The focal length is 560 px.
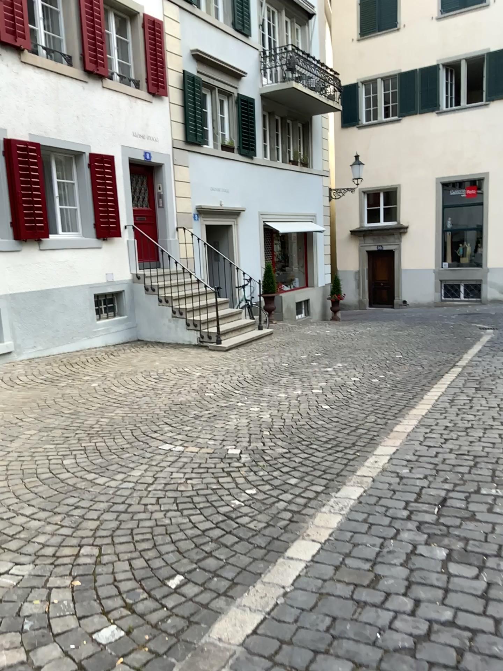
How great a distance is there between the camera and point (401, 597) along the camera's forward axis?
2262 millimetres

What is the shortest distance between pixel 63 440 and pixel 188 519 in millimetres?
1746

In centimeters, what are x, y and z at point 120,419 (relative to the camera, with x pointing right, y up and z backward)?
(-118, -76, -496)

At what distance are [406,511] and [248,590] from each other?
43.9 inches

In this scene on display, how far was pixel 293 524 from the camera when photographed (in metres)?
2.98

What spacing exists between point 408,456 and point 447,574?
156cm

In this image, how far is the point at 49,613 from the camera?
2.20 m

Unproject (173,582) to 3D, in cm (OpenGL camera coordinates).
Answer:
(-35, -108, -243)

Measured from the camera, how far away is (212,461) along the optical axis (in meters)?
3.97

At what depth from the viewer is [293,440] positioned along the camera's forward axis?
4.39m

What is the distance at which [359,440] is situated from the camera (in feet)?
14.3

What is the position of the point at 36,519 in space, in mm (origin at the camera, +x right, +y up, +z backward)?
(-1175, -1009, -3031)

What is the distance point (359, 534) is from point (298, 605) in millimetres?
687

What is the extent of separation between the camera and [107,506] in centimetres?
322

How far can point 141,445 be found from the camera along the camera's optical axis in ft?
14.1

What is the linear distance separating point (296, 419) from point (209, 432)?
2.68 feet

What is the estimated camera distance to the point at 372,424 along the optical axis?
4730mm
